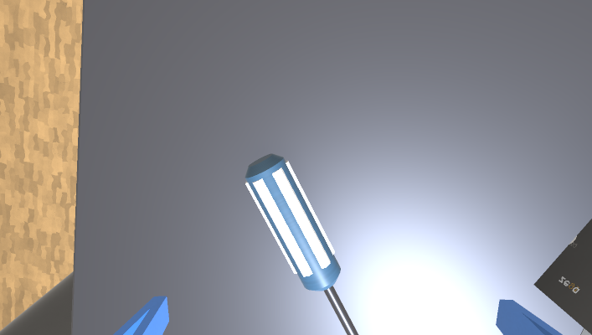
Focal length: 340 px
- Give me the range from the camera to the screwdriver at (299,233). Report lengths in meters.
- 0.125 m
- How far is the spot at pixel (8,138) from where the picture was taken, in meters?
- 1.025 m
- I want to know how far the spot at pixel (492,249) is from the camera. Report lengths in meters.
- 0.143 m
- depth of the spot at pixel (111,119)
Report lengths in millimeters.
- 133 mm
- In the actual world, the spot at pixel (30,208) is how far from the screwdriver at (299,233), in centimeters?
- 129.2 cm
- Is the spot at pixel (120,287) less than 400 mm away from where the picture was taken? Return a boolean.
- true
